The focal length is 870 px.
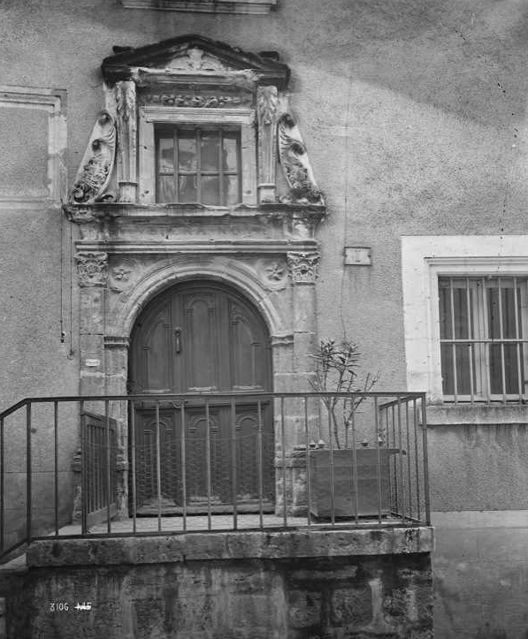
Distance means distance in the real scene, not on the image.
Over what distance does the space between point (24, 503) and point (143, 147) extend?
3181 mm

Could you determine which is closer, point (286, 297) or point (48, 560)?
point (48, 560)

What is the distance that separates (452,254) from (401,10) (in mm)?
2316

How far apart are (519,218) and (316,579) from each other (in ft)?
12.9

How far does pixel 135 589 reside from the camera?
5.50 meters

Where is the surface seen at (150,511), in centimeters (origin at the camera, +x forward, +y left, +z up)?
(726, 95, -160)

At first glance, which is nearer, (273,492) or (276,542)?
(276,542)

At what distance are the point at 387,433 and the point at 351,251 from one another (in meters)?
1.78

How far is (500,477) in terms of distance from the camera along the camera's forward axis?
745 cm

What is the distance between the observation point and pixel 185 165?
7.76 meters

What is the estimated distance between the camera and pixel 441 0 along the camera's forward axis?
8.00 meters

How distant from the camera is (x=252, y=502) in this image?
746 cm

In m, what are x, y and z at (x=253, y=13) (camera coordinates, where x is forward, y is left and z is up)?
(7.82, 0.10, 2.75)

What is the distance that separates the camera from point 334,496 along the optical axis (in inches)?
240

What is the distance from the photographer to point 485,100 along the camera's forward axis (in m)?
7.92

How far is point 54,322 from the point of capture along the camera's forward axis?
24.0 feet

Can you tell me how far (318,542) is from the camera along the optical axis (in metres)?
5.62

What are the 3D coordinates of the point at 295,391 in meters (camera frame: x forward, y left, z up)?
(7.32, -0.27, -0.60)

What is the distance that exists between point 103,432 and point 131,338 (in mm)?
1016

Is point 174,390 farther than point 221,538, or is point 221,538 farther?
point 174,390

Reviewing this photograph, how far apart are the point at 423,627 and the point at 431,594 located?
21 cm
